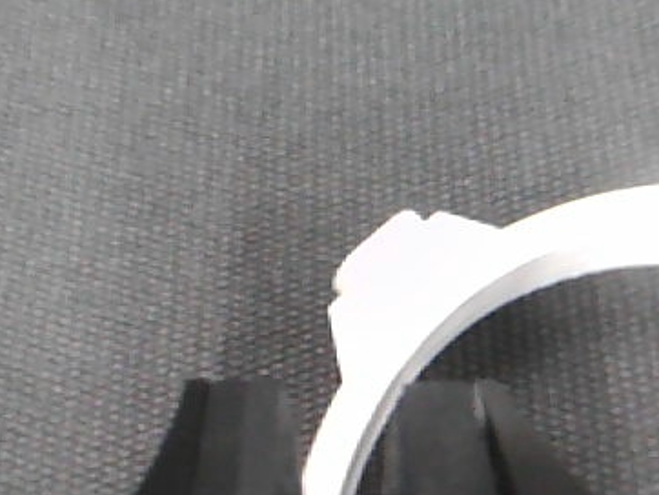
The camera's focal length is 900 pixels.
If I'm looking through this camera, how far away is the point at [528, 306]? Answer: About 148 millimetres
If I'm looking through this camera, how far away is the point at [350, 88]? Answer: About 164 millimetres
If I'm looking through this camera, how far away is the point at [246, 452]? Answer: About 93 millimetres
